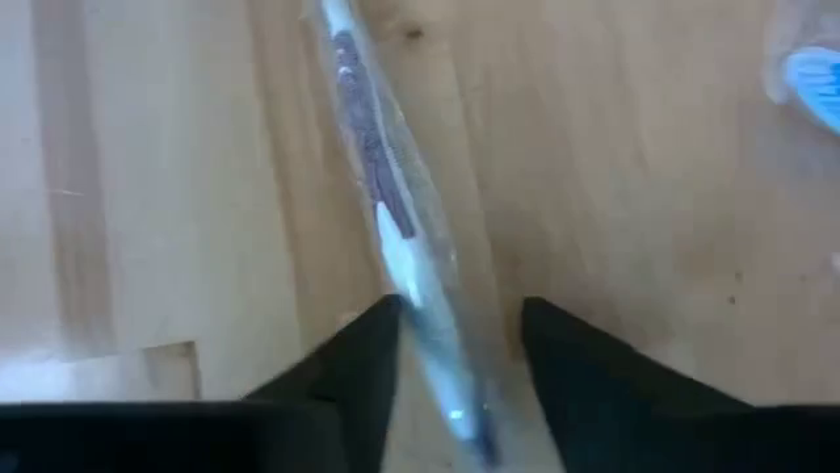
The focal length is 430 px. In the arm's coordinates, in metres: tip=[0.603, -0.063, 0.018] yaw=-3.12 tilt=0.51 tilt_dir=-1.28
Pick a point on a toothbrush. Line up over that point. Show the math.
Toothbrush: pixel (412, 270)
Going straight down, the gripper lands at: (463, 314)
Offset right in the image: about -0.008 m
Offset up in the image: about 0.009 m
Image right, in the arm's axes = (cos(yaw), sin(yaw)) = (cos(-3.12), sin(-3.12)) = (-1.000, -0.022)
Image up, in the arm's axes = (-sin(yaw), cos(yaw)) = (0.022, -1.000)
Move = offset right * image right + offset up * image up = -0.008 * (-1.000, -0.022) + 0.009 * (0.022, -1.000) = (0.008, -0.009) m
New position = tip + move = (0.603, -0.063) + (0.008, -0.009) = (0.611, -0.072) m
Distance to move = sqrt(0.008^2 + (-0.009)^2) = 0.012 m
Lined up before moving (within 0.02 m)? 0.012 < 0.02, so yes
